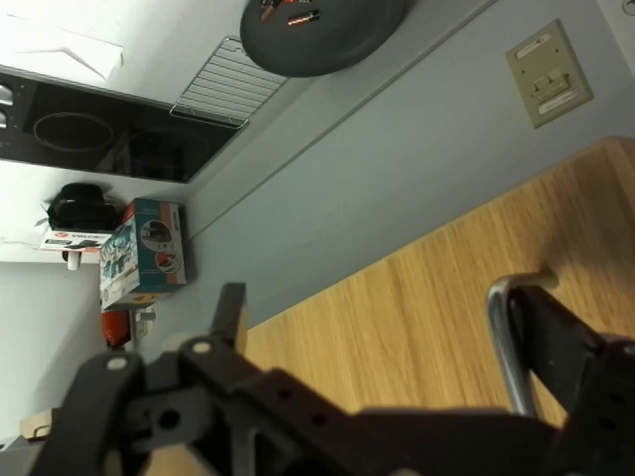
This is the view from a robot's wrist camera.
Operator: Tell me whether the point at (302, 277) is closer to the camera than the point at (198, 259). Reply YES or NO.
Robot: YES
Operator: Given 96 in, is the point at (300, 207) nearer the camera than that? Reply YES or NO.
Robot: YES
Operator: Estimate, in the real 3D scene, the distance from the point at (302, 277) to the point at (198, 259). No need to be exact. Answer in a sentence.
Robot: The distance of the point at (302, 277) from the point at (198, 259) is about 17 in.
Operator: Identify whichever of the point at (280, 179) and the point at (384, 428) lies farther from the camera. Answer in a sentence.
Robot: Of the point at (280, 179) and the point at (384, 428), the more remote from the camera is the point at (280, 179).
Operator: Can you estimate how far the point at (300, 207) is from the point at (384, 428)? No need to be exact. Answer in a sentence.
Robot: The point at (300, 207) lies at a distance from the point at (384, 428) of about 35 in.
